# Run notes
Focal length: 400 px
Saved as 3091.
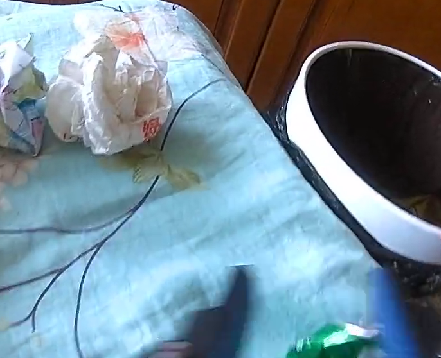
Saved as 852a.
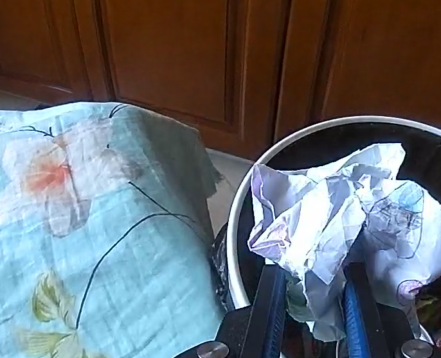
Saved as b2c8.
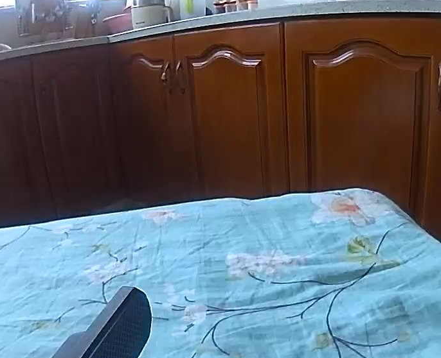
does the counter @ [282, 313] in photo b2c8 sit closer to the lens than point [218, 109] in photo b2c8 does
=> yes
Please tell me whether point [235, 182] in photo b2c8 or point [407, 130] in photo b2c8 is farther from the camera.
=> point [235, 182] in photo b2c8
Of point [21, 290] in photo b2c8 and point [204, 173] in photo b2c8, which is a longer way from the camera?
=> point [204, 173] in photo b2c8
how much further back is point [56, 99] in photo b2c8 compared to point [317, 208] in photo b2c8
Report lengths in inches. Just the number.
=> 35.2
